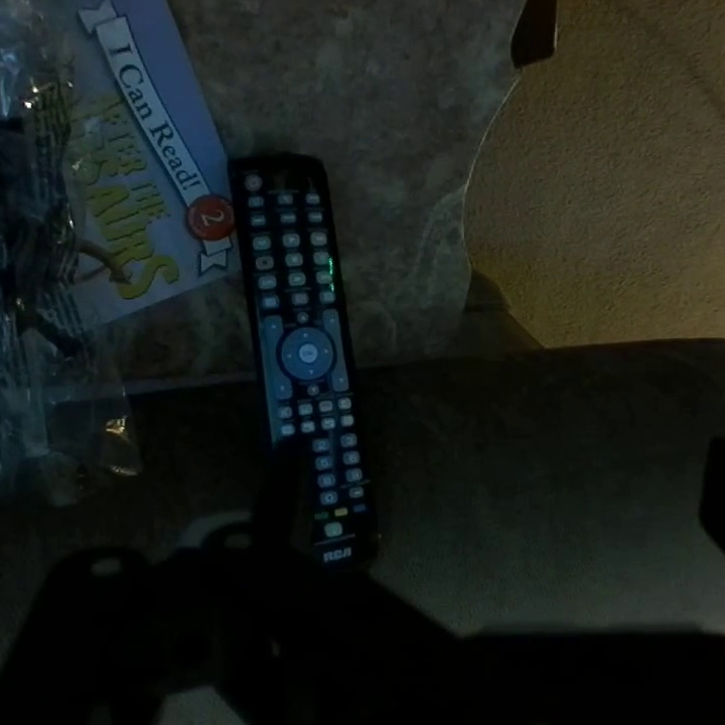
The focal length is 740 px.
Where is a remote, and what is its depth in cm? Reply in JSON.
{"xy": [302, 342], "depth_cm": 35.2}
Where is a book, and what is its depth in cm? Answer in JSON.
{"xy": [155, 151], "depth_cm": 36.0}
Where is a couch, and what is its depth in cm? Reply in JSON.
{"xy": [579, 432], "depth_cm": 45.1}
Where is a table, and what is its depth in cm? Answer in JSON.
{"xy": [379, 119], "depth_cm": 39.2}
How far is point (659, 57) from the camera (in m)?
1.061
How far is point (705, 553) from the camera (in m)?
0.464
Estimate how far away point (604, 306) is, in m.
1.257
